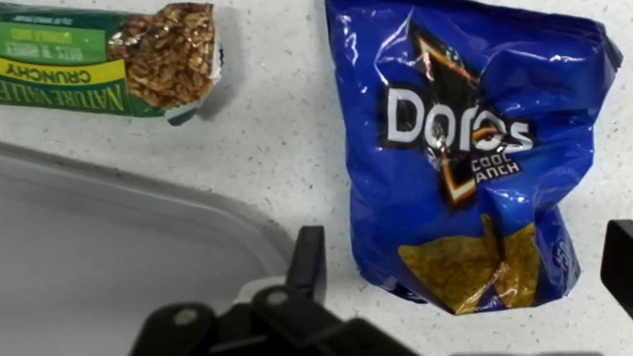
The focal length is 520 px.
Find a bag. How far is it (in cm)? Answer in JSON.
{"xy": [474, 81], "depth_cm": 18.4}
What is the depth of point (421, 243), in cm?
20.2
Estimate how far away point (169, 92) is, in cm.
22.0
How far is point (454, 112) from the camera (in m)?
0.187
